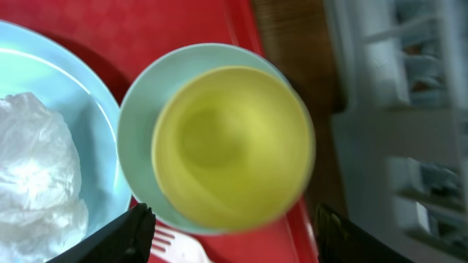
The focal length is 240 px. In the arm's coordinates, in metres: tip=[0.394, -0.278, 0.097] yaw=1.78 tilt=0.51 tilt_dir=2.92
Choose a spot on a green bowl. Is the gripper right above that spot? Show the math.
Green bowl: pixel (195, 58)
Spot straight below the gripper: (220, 196)
Gap right in the picture ~ -0.012 m
Gap up in the picture ~ 0.079 m
Picture right, in the arm's axes = (cos(yaw), sin(yaw)) = (cos(1.78), sin(1.78)) = (-0.208, 0.978)
Picture up, in the arm's axes = (-sin(yaw), cos(yaw)) = (-0.978, -0.208)
Move = gap right * picture right + gap up * picture up = -0.012 * (-0.208, 0.978) + 0.079 * (-0.978, -0.208) = (-0.075, -0.028) m
Target = tip + move = (0.394, -0.278) + (-0.075, -0.028) = (0.319, -0.306) m
Length of the move = sqrt((-0.075)**2 + (-0.028)**2) = 0.080 m
Lined up (within 0.02 m)? 0.080 >= 0.02, so no
